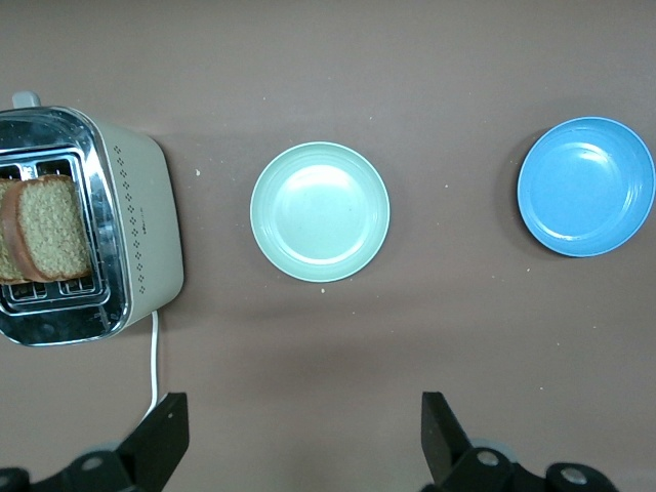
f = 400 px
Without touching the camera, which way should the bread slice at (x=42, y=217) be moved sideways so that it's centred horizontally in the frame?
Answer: right
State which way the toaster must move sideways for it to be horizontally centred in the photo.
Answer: right
